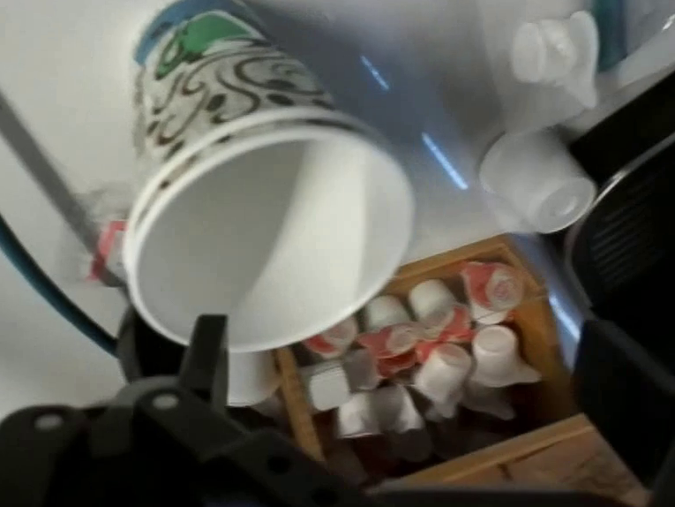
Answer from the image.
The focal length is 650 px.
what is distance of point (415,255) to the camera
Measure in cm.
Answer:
Somewhere near 41.6 cm.
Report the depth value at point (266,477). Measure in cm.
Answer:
Somewhere near 8.7 cm.
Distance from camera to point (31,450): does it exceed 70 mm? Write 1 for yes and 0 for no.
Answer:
1
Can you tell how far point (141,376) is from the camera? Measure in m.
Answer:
Roughly 0.314 m.
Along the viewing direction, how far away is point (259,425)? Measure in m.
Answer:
About 0.439 m from the camera.
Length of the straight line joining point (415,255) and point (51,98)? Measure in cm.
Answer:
Straight line: 23.8 cm.
